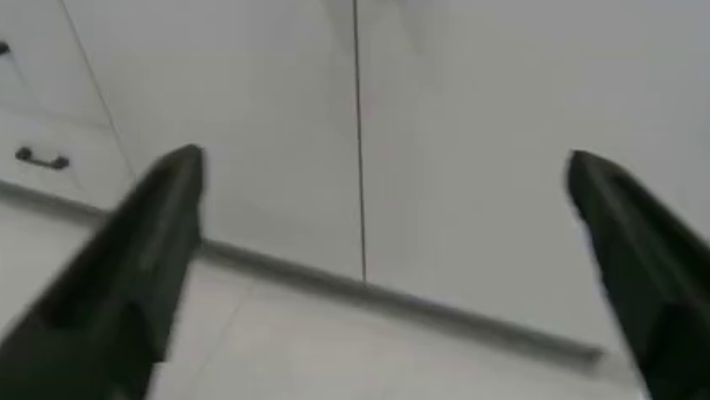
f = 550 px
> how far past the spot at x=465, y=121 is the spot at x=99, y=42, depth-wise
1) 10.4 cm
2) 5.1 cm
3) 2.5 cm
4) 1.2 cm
1)
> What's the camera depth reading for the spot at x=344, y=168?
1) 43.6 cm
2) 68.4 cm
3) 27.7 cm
2)
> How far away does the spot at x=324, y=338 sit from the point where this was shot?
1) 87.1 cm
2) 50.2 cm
1)
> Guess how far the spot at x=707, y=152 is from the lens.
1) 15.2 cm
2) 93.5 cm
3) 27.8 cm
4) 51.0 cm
4)
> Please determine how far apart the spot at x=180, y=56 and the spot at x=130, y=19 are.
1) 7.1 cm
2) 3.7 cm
1)
